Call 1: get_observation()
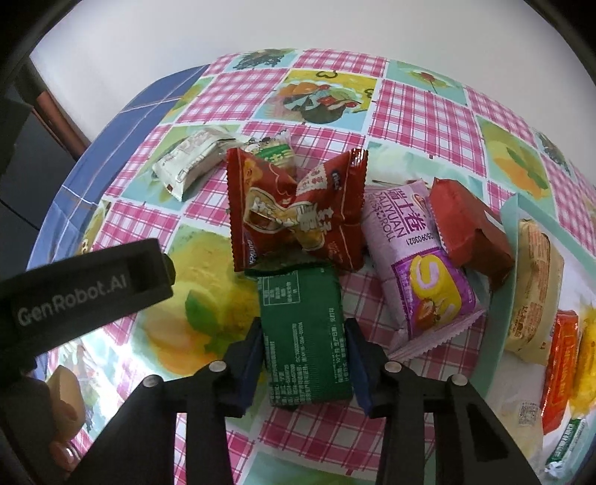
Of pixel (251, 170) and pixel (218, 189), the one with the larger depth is pixel (218, 189).
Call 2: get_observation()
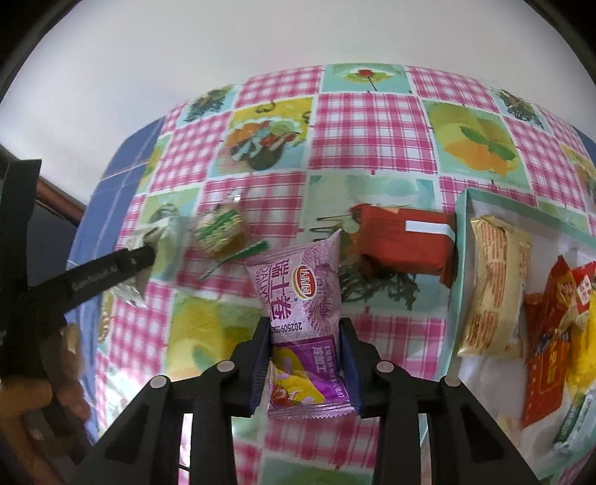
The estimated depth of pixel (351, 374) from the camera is 8.0 cm.
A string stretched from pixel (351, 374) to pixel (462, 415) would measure 4.7 cm.
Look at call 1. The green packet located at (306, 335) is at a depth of 10.5 cm.
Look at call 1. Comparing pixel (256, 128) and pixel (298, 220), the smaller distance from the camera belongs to pixel (298, 220).
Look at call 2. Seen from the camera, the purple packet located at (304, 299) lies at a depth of 10.7 cm.
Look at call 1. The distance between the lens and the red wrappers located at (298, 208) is 10.9 cm.
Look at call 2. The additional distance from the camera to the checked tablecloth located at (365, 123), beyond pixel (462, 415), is 15.3 cm.
